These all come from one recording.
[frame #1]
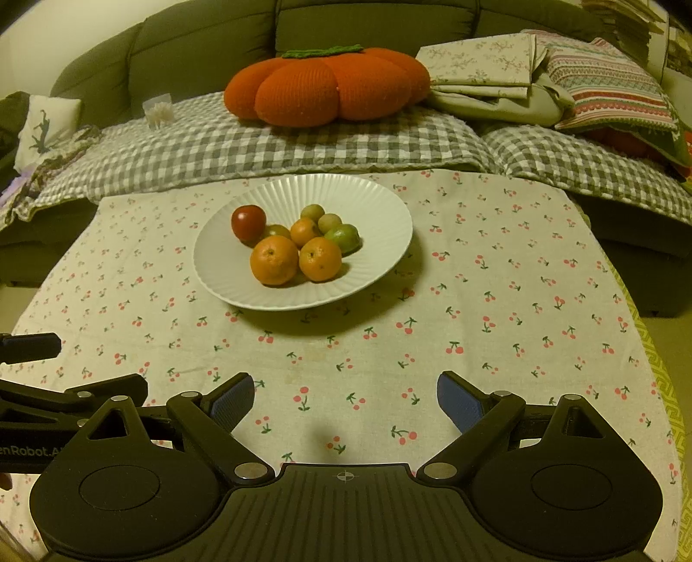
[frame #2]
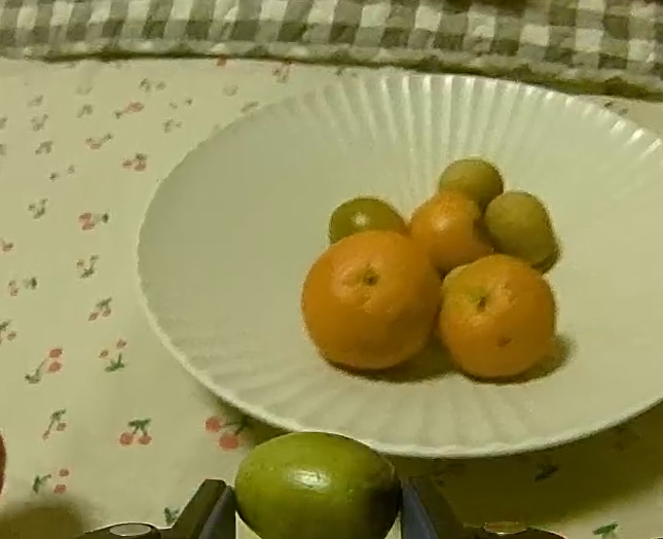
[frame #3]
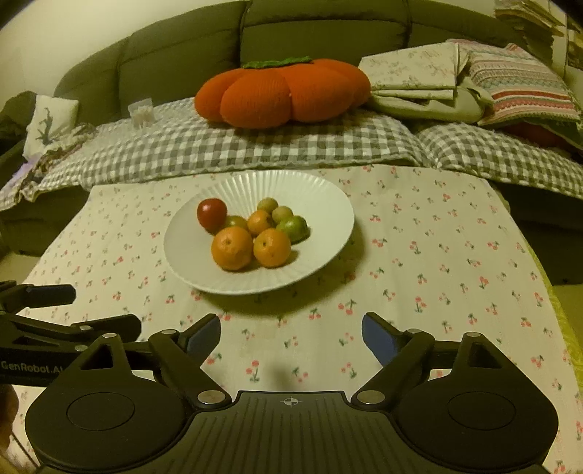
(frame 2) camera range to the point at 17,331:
29 centimetres
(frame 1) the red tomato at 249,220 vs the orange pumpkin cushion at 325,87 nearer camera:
The red tomato
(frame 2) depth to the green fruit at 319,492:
13 centimetres
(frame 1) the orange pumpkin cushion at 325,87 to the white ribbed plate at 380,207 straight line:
22 centimetres
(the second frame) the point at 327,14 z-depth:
43 centimetres
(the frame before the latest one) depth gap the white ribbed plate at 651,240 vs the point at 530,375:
4 centimetres
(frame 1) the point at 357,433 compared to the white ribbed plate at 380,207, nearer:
The point at 357,433
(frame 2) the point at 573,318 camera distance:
26 centimetres
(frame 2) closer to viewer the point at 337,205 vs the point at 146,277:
The point at 146,277
